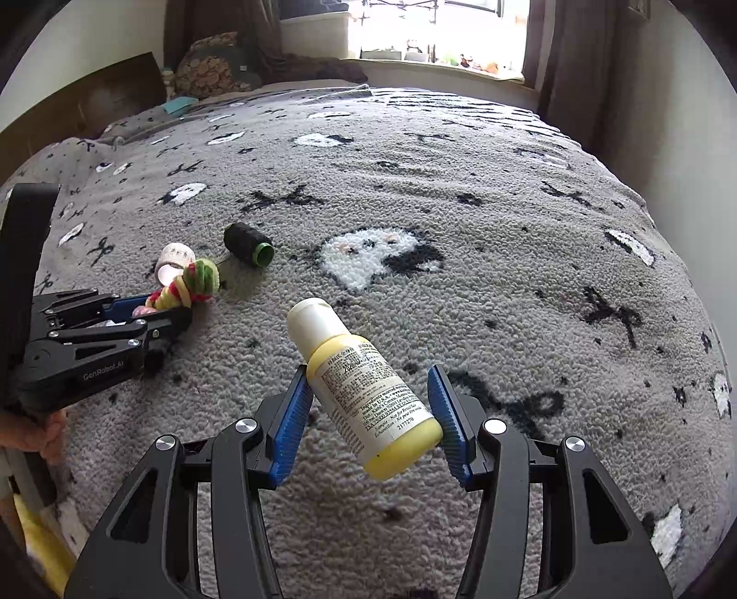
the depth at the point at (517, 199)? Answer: 282 millimetres
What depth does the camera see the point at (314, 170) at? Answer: 324 millimetres
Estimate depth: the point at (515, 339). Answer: 168 millimetres
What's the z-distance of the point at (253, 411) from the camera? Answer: 140 millimetres
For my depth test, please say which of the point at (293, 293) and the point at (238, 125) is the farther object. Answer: the point at (238, 125)
